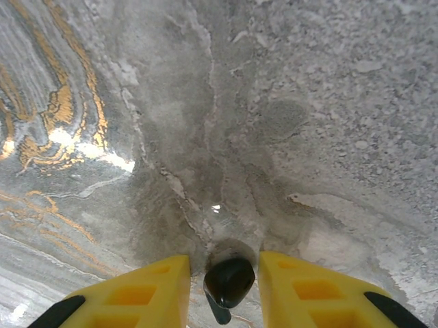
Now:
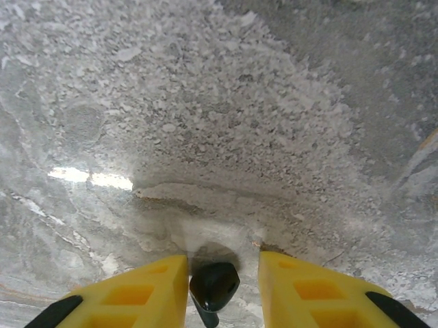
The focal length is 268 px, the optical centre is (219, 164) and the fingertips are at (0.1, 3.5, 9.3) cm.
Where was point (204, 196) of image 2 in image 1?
[353, 214]
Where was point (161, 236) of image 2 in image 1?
[290, 242]
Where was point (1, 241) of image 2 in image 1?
[119, 212]
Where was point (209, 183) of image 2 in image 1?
[365, 203]
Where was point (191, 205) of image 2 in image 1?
[337, 219]
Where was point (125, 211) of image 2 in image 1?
[270, 211]
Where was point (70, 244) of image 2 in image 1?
[192, 230]
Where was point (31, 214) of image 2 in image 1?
[170, 193]
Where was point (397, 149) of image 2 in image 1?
out of view
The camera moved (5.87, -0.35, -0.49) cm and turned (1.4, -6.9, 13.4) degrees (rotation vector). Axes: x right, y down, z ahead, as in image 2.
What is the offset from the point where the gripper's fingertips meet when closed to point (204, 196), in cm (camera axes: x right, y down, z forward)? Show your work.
Match in image 1: (353, 214)
Lens distortion: small
With the camera's turn undone = (353, 214) rotated by (-1.4, 6.9, -13.4) degrees = (406, 186)
Disparity in x = 406 − 204 = 202 px
Pixels from centre = 406 − 219 = 187 px
Depth = (focal length × move right − pixels from centre × move ahead) / disparity = (268 × 5.87 − 187 × (-0.49)) / 202 = (1573.16 − (-91.63)) / 202 = 1664.79 / 202 = 8.2 cm
Right of the camera = (x − centre x) × depth / focal length = (204 − 219) × 8.2 / 268 = -0.5 cm
Down from the camera = (y − centre y) × depth / focal length = (196 − 164) × 8.2 / 268 = 1.0 cm
From the fingertips = (right, down, depth) − fingertips = (-0.5, 1.0, 8.2) − (0.1, 3.5, 9.3) = (-0.6, -2.5, -1.1) cm
Is that point where the fingertips would close? no
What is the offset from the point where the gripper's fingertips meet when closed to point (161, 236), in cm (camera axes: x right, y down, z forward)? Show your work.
Match in image 1: (290, 242)
Lens distortion: small
With the camera's turn undone = (290, 242) rotated by (-1.4, 6.9, -13.4) degrees = (344, 229)
Disparity in x = 344 − 161 = 183 px
Pixels from centre = 344 − 219 = 125 px
Depth = (focal length × move right − pixels from centre × move ahead) / disparity = (268 × 5.87 − 125 × (-0.49)) / 183 = (1573.16 − (-61.25)) / 183 = 1634.41 / 183 = 8.9 cm
Right of the camera = (x − centre x) × depth / focal length = (161 − 219) × 8.9 / 268 = -1.9 cm
Down from the camera = (y − centre y) × depth / focal length = (236 − 164) × 8.9 / 268 = 2.4 cm
From the fingertips = (right, down, depth) − fingertips = (-1.9, 2.4, 8.9) − (0.1, 3.5, 9.3) = (-2.0, -1.1, -0.4) cm
Is that point where the fingertips would close? maybe
